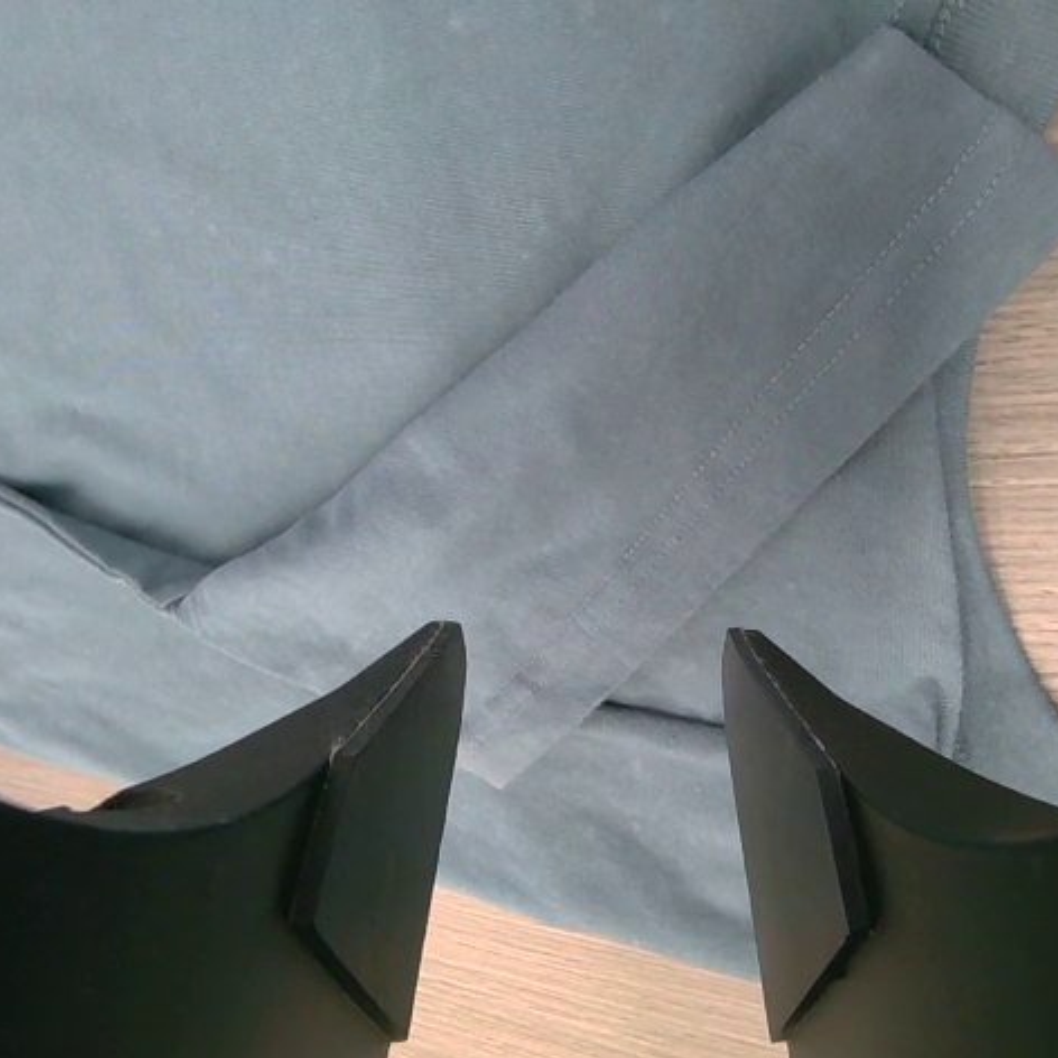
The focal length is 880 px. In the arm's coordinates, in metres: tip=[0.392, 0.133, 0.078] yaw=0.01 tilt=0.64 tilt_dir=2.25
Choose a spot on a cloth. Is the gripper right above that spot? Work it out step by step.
Cloth: pixel (319, 326)
Spot straight below the gripper: (707, 522)
Error right in the picture ~ -0.107 m
Error up in the picture ~ 0.038 m
Picture right, in the arm's axes = (cos(yaw), sin(yaw)) = (cos(0.01), sin(0.01)) = (1.000, 0.010)
Picture up, in the arm's axes = (-sin(yaw), cos(yaw)) = (-0.010, 1.000)
Move = error right * picture right + error up * picture up = -0.107 * (1.000, 0.010) + 0.038 * (-0.010, 1.000) = (-0.107, 0.037) m
Target = tip + move = (0.392, 0.133) + (-0.107, 0.037) = (0.285, 0.170) m
Distance to move = sqrt((-0.107)**2 + 0.037**2) = 0.113 m
Lined up (within 0.02 m)? 0.113 >= 0.02, so no
